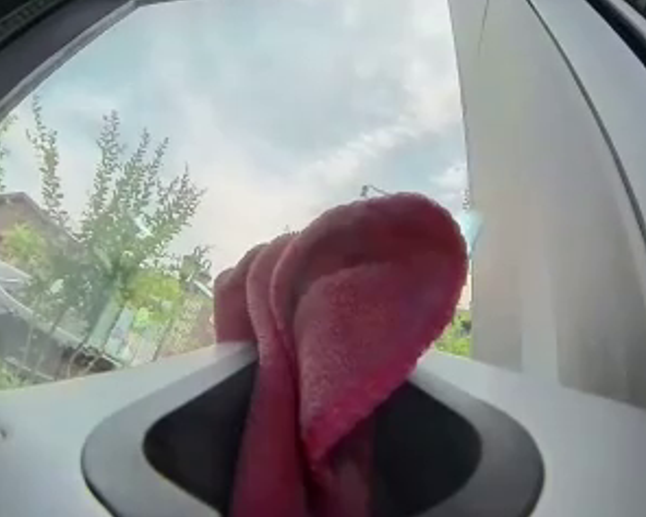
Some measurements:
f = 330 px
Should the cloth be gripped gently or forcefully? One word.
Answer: Gently
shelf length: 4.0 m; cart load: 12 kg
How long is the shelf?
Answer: The shelf is 4.0 m long.
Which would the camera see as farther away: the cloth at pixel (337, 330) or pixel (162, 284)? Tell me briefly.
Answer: Pixel (162, 284) is further away.
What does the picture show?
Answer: A reddish-pink cloth is bunched up in front of a dark opening with a grey rim, with a plant, a pale panel and a cloudy sky behind it.
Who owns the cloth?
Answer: Can't tell from the photo.
